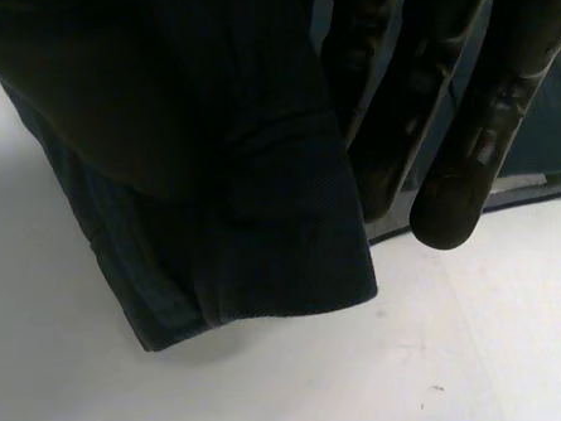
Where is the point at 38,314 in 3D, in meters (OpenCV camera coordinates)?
(-0.072, 0.031, 0.148)

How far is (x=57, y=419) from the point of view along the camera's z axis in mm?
142

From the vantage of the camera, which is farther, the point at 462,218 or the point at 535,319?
the point at 535,319

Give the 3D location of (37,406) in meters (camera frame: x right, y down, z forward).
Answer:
(-0.070, 0.056, 0.141)

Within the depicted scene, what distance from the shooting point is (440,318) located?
23.2 cm

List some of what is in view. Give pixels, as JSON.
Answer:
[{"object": "dark cloth", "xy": [259, 226]}]

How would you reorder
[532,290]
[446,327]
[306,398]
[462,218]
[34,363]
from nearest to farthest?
1. [462,218]
2. [34,363]
3. [306,398]
4. [446,327]
5. [532,290]

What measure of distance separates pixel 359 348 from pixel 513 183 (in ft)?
0.479

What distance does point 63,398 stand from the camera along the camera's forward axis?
0.144 meters

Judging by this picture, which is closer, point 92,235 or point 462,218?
point 462,218

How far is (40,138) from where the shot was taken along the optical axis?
159 mm

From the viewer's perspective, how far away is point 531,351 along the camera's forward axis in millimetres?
258

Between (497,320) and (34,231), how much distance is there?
218 mm

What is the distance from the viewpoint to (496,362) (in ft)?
0.795

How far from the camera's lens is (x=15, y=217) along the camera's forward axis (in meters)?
0.152

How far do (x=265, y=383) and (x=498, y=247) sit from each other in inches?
6.36

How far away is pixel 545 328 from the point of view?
27.1 centimetres
